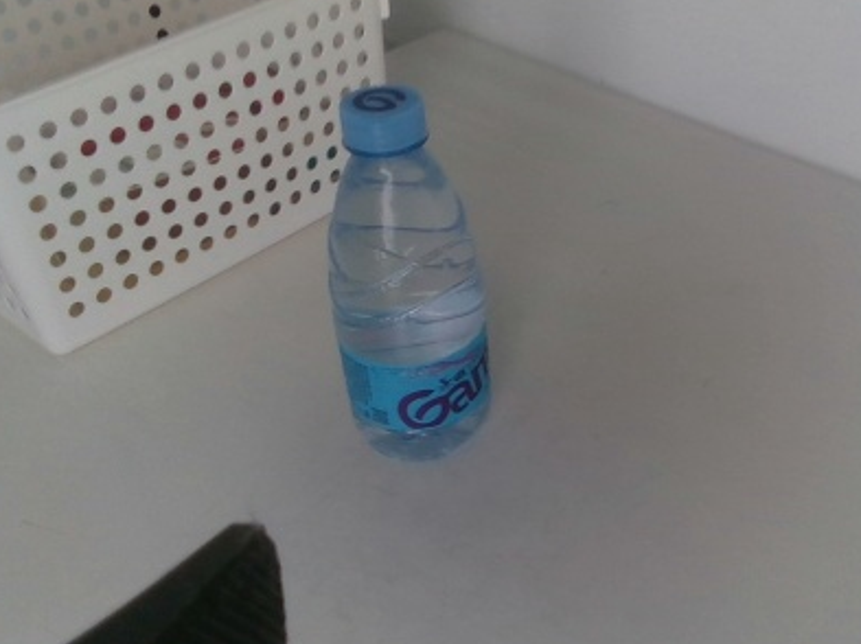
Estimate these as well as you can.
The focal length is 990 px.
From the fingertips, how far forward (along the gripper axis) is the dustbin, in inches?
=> 14.8
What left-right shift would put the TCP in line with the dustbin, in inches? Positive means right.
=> -8.0
